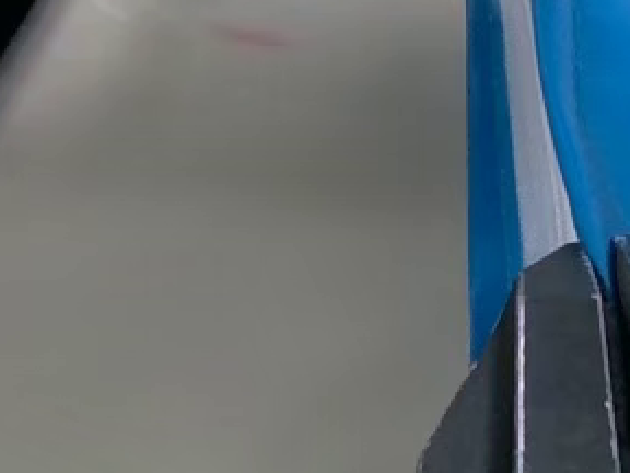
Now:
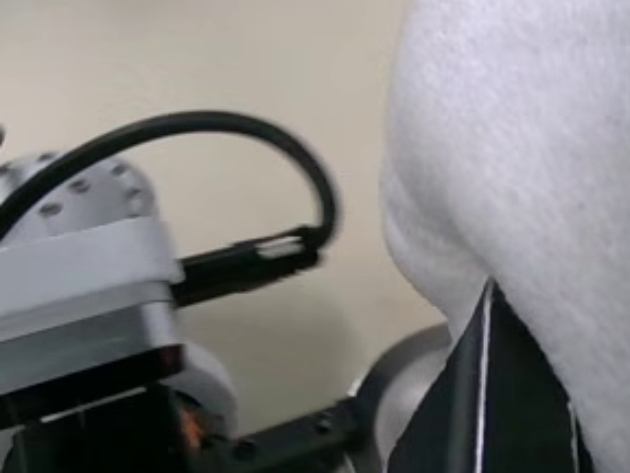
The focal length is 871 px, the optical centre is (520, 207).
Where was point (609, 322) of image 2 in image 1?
moved
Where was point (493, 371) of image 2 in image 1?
on the gripper
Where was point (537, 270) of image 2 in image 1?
moved
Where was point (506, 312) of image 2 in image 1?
on the gripper
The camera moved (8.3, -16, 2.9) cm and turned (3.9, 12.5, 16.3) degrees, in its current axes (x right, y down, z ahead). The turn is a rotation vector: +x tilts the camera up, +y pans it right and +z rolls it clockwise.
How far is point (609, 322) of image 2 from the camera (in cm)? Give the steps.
Same point in image 1: it moved, so can't triangulate
Depth by eye: about 6.4 cm
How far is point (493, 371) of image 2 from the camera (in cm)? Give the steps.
Same point in image 1: it moves with the camera, so can't triangulate
Depth by eye: about 6.5 cm
